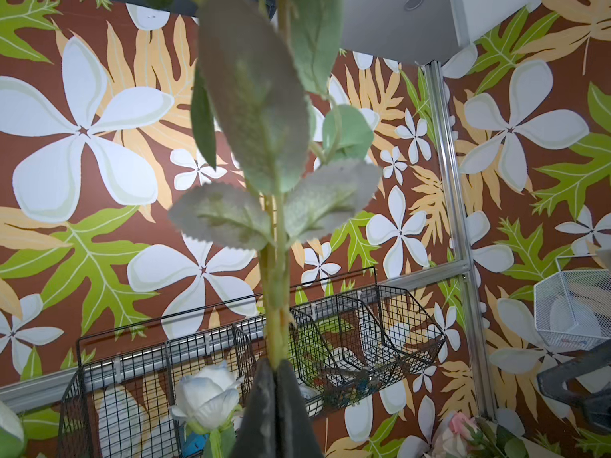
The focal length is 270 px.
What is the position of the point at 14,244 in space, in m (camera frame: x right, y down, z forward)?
(-0.398, 0.020, 0.321)

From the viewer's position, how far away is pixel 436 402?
747 mm

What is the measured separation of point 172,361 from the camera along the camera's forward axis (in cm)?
39.1

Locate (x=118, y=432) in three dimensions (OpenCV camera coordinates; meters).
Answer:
(-0.278, 0.283, 0.371)

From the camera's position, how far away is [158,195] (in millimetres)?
420

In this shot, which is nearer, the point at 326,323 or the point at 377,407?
the point at 326,323

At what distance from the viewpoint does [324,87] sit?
0.098 meters

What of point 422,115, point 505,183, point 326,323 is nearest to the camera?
point 326,323

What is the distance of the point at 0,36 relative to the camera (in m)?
0.322

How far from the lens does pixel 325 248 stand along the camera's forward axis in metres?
0.594

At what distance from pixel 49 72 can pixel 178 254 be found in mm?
316

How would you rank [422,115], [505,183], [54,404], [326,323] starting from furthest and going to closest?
[422,115] > [505,183] > [326,323] > [54,404]

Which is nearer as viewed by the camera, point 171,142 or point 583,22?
point 171,142

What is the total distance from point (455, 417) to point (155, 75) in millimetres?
916

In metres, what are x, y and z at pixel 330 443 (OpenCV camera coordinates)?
(0.048, 0.414, 0.572)

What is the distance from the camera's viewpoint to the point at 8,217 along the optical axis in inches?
12.53

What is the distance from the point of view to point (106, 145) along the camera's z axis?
1.257ft

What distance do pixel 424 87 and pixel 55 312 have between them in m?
0.988

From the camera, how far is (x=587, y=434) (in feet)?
2.222

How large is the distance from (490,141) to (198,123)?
85.1 cm

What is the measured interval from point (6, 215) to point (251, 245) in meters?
0.461

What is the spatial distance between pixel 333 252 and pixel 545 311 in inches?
18.10

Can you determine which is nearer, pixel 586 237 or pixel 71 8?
pixel 71 8
